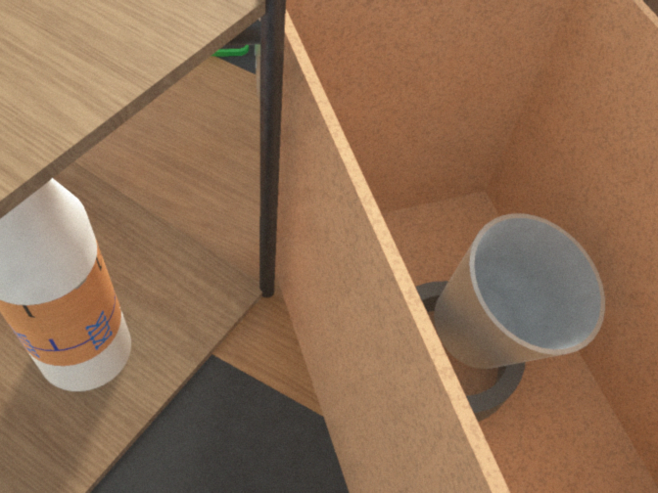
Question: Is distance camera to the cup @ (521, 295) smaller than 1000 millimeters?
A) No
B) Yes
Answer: B

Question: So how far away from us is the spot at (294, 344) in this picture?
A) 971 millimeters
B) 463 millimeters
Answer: B

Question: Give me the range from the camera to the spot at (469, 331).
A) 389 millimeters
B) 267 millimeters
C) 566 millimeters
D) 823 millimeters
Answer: A

